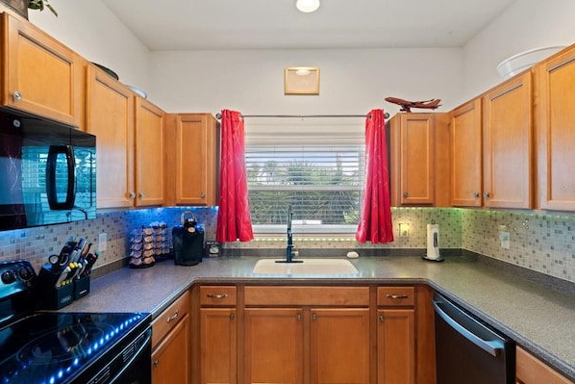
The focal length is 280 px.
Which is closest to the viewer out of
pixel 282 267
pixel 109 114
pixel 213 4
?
pixel 109 114

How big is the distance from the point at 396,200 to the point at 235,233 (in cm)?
134

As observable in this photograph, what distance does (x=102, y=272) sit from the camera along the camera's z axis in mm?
1901

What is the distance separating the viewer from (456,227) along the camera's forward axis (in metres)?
2.46

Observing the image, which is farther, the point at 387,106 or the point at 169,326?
the point at 387,106

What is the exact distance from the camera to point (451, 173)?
2133 millimetres

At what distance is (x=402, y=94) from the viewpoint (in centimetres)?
249

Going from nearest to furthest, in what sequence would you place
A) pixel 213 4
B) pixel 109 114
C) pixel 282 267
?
1. pixel 109 114
2. pixel 213 4
3. pixel 282 267

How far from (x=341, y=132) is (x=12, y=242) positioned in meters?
2.29

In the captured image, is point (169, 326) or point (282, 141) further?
point (282, 141)

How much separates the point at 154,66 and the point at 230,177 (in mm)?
1275

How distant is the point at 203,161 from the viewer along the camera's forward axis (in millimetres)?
2225

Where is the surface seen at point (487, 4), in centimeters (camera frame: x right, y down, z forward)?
(139, -130, 191)

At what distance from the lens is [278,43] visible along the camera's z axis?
2.41 meters

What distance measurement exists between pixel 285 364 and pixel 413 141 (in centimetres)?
187

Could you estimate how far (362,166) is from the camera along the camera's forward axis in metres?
2.57

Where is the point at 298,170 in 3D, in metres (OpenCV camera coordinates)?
(0.11, -0.20, 2.61)

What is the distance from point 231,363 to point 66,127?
1680 millimetres

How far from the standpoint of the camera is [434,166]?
2182 mm

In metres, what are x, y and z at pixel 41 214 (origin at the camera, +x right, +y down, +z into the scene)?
(-0.92, 0.08, 1.06)

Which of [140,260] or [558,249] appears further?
[140,260]

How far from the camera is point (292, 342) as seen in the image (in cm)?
189

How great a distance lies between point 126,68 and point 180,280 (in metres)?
1.70
